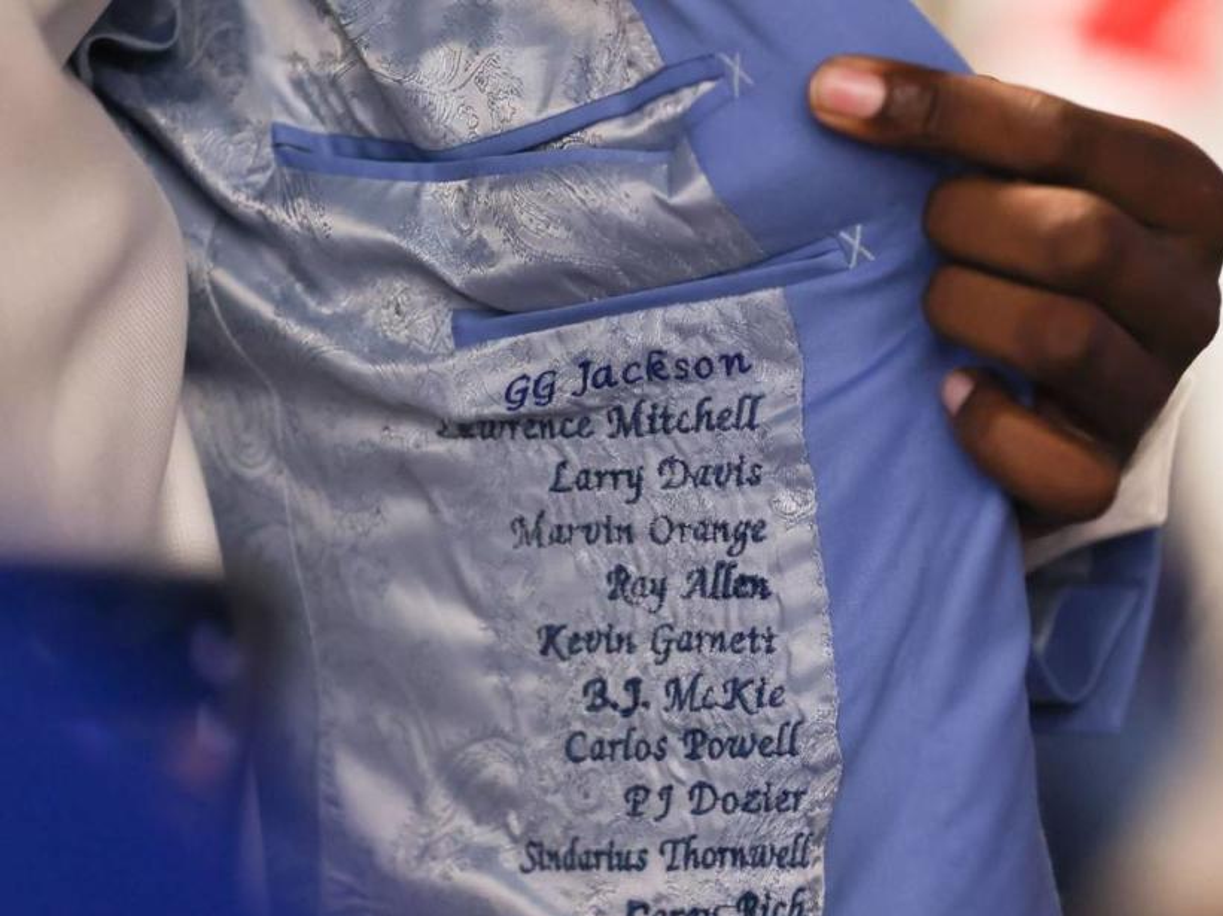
**Question:** Please determine how far apart the inner pocket located at (517, 139) and the point at (568, 475) are. Roughly is fine.
**Answer:** roughly 94mm

**Question:** What's the depth to the inner pocket located at (517, 139)? Roughly is fine.
**Answer:** roughly 656mm

**Question:** Work out how far the point at (799, 530) is from the camera's viewpoint. Roughly is fine.
**Answer:** roughly 648mm

**Question:** Give the depth of the point at (1193, 213) relative to the camera. Roughly is fine.
**Answer:** roughly 634mm

**Question:** Range to the point at (671, 545)? Roughly is fine.
**Answer:** roughly 661mm

**Question:** In the actual world, the point at (799, 530) is how far from the point at (1193, 213)? Roughly is fine.
**Answer:** roughly 135mm

